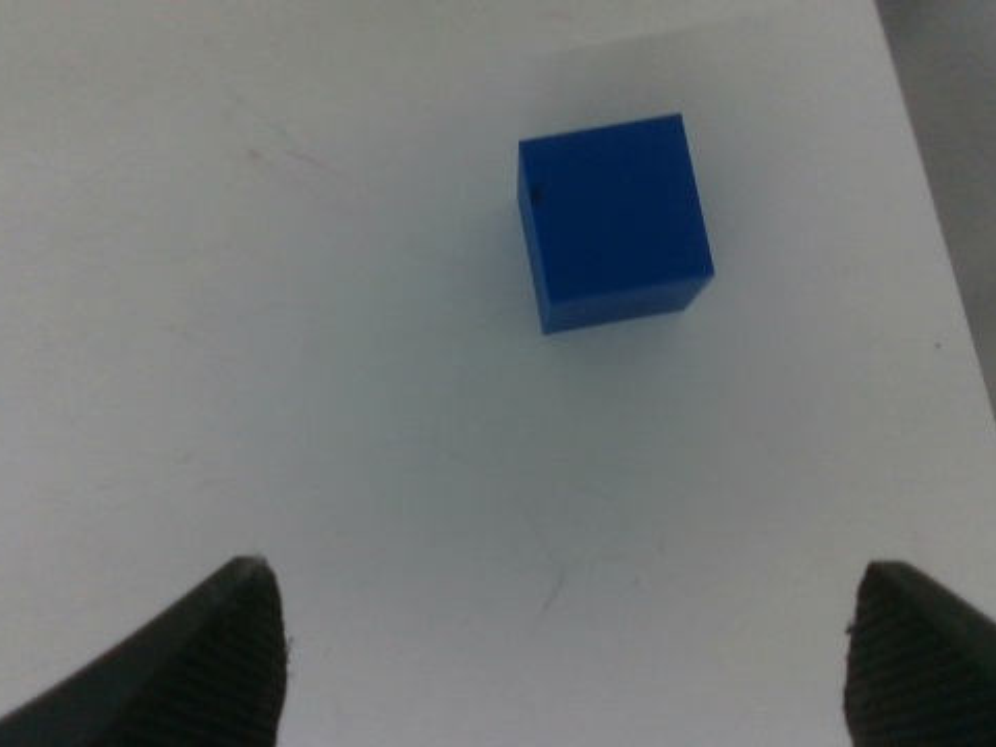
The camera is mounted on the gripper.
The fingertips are 186 mm off the table.
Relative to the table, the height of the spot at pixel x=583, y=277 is 50 mm.
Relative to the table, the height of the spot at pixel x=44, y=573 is 0 mm.
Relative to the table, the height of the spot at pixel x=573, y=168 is 51 mm.
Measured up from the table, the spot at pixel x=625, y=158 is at 51 mm.
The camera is 308 mm above the table.
